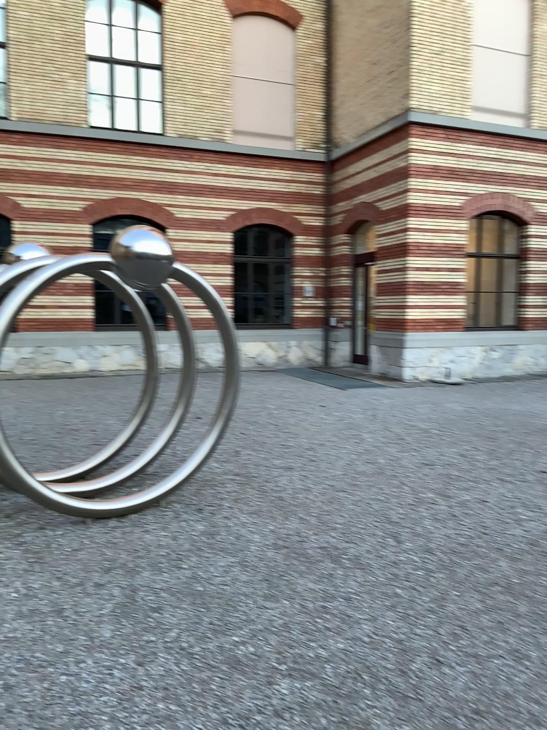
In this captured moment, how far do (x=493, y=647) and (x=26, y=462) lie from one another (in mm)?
3738

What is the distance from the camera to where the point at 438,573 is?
3643 millimetres

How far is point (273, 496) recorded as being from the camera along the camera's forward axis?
4930 mm

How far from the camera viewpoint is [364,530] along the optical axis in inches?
168

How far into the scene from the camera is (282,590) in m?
3.41

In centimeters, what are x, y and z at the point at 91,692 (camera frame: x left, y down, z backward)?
(75, 139, -252)

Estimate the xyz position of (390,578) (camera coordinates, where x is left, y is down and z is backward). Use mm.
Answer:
(-693, 1303, -3562)

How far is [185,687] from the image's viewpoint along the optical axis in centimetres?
256

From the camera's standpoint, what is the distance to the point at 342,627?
3.03 meters

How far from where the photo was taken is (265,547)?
3982 millimetres

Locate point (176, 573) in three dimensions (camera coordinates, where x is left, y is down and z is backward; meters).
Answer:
(0.57, 1.28, -3.60)

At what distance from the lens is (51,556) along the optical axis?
12.5ft

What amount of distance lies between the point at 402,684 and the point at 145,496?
8.88 ft

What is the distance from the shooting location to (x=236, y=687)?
2.56 m

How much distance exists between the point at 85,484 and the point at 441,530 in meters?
2.75
